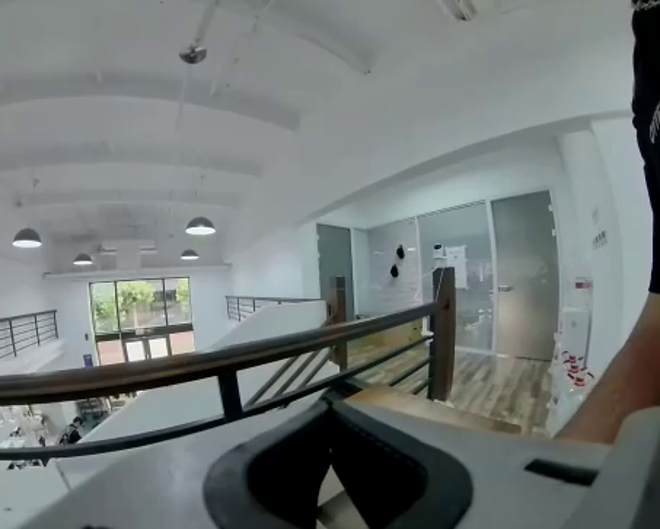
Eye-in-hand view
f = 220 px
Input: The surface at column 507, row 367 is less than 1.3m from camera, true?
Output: No
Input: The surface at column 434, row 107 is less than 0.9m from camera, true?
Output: No
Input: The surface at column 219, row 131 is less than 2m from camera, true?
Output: No
